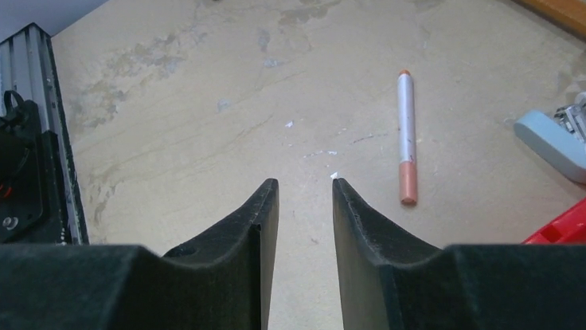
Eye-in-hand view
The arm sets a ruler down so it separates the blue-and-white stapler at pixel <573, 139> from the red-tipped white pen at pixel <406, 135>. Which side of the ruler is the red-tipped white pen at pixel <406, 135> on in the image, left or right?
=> left
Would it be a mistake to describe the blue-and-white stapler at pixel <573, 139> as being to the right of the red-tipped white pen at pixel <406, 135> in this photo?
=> no
